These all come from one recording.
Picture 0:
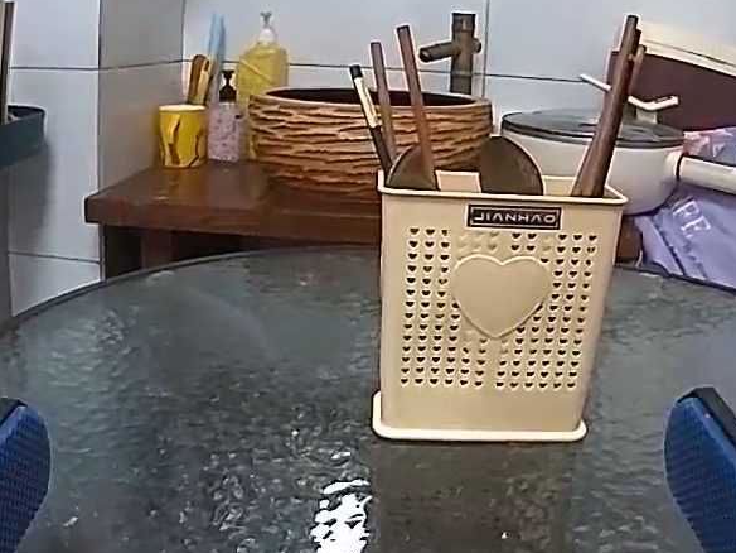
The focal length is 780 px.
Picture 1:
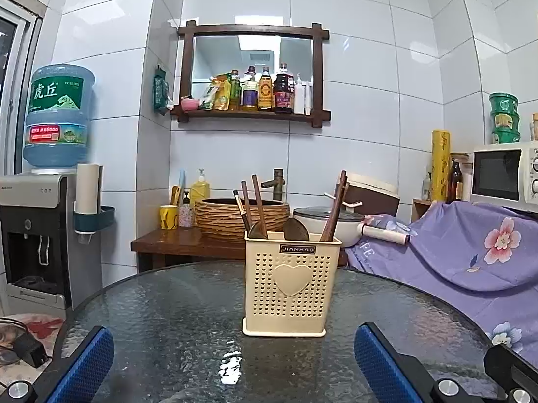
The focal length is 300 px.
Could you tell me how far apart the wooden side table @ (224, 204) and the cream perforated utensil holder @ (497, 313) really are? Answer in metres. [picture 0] Roughly 0.706 m.
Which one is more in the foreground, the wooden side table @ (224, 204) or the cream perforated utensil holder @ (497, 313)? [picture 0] The cream perforated utensil holder.
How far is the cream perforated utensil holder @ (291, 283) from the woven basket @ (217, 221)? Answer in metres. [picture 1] Roughly 0.684 m.
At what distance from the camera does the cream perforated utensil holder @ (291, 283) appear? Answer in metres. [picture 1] Roughly 0.434 m.
